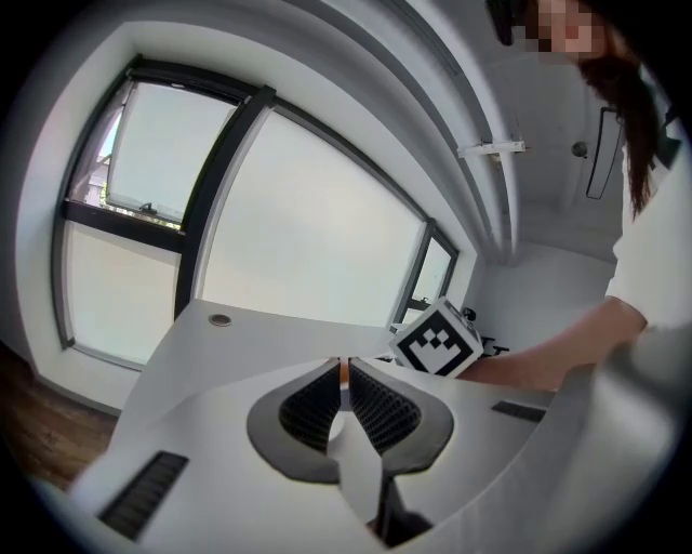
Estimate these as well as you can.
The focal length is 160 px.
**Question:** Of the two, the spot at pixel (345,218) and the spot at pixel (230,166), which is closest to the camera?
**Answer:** spot at pixel (230,166)

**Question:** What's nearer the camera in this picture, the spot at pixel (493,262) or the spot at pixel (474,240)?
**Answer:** spot at pixel (474,240)

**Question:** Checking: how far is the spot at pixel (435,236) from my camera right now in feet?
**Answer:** 5.2

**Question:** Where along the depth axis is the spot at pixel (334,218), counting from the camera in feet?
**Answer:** 3.3

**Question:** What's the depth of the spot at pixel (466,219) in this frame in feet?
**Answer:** 4.6

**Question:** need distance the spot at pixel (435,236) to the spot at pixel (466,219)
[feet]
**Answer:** 1.2

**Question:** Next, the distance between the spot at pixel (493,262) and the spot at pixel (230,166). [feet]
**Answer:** 11.2

